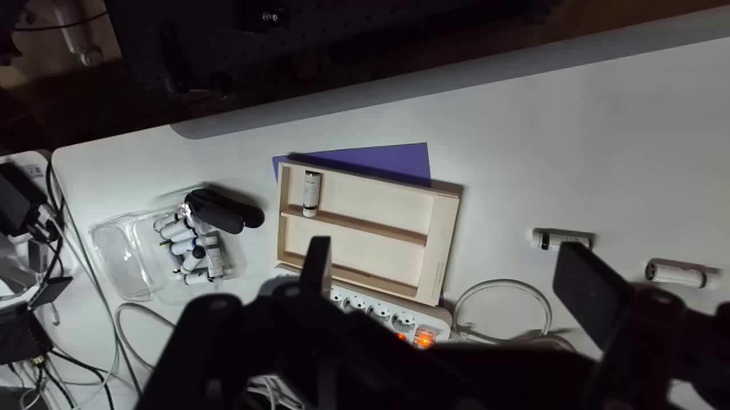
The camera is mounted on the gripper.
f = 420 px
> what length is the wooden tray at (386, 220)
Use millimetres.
285 mm
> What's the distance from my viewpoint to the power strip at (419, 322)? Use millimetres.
666 mm
